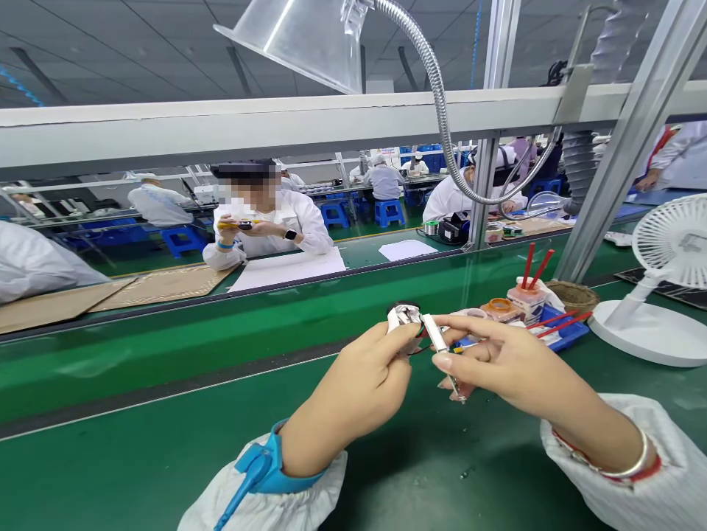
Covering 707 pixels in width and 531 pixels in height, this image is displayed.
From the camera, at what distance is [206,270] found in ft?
3.466

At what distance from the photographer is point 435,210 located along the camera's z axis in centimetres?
124.7

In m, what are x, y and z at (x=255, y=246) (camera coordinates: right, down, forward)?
(-0.422, -0.110, 1.083)

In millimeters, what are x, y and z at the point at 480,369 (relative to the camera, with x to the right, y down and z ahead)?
(84, 92, 141)

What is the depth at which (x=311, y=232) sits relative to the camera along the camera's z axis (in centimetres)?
97.7

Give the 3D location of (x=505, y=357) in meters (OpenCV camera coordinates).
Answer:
(0.110, 0.088, 0.151)

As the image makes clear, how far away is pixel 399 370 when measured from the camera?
176mm

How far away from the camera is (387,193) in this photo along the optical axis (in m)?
3.504

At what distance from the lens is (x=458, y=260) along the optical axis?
0.990m

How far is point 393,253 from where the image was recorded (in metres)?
0.886

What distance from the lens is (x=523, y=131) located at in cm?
52.9

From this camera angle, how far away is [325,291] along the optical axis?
0.824 m

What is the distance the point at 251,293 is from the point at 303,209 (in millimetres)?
484

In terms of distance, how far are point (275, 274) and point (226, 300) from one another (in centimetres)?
18.0
